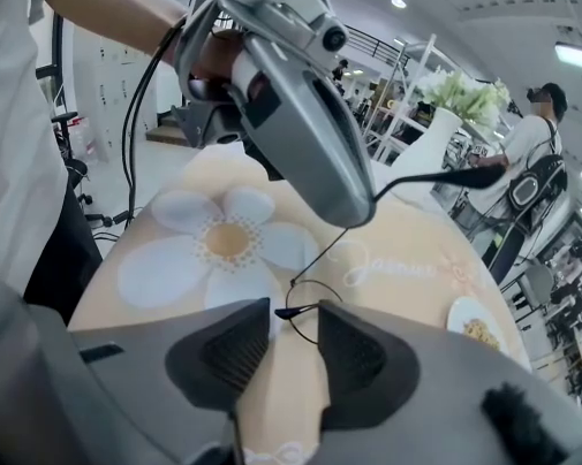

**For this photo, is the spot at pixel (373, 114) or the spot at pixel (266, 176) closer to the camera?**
The spot at pixel (266, 176) is closer.

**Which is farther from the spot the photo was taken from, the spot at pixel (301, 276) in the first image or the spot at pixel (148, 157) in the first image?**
Farther: the spot at pixel (148, 157) in the first image

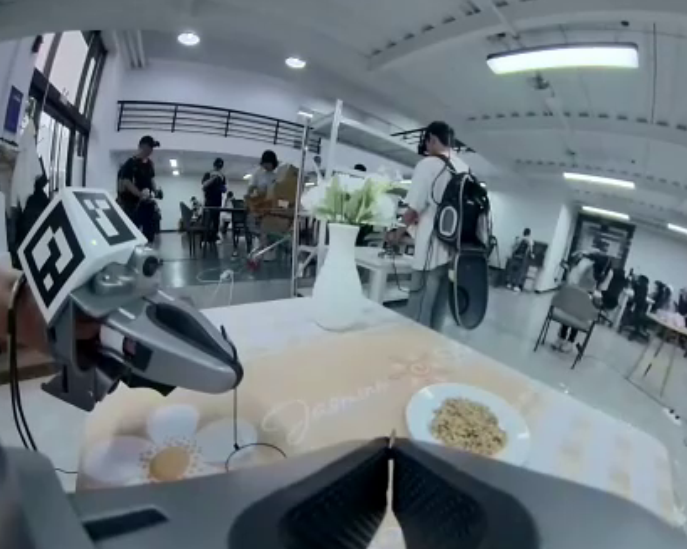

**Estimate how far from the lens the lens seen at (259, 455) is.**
I'd say 20.7 centimeters.

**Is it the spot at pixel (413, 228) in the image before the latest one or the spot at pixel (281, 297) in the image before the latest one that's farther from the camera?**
The spot at pixel (413, 228) in the image before the latest one.

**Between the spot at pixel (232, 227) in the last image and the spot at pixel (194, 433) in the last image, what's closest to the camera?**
The spot at pixel (194, 433) in the last image, I think.

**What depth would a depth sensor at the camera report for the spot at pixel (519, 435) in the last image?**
It's 20.6 centimeters away.

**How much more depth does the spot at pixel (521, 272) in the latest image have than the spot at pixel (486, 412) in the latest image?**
The spot at pixel (521, 272) in the latest image is 426.9 centimeters farther back.

